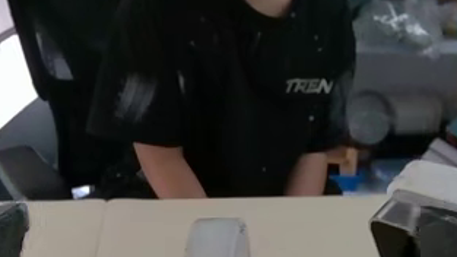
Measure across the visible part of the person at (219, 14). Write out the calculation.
Physical size ≈ 36.5 cm
Edges: (117, 14), (351, 14)
Size in pixels = 351 − 117 = 234 px
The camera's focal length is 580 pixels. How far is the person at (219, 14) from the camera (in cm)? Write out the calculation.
Depth = focal length × physical size / size in pixels = 580 × 36.5 / 234 = 90.5 cm
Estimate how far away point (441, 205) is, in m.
0.169
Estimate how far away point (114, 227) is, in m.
0.656
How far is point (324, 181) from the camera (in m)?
0.972
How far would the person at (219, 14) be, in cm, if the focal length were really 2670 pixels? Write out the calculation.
Depth = focal length × physical size / size in pixels = 2670 × 36.5 / 234 = 416.5 cm
